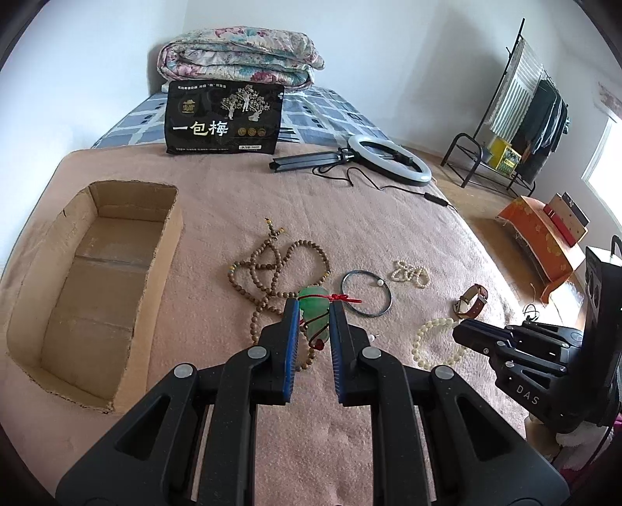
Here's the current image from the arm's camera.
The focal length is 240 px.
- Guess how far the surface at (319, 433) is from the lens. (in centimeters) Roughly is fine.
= 17
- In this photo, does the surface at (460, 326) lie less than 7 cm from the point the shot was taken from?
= No.
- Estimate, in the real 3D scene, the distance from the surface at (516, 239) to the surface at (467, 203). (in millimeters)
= 466
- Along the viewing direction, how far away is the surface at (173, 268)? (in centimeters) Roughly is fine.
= 25
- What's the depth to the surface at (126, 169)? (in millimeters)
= 341
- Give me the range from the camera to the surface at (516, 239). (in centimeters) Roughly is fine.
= 123
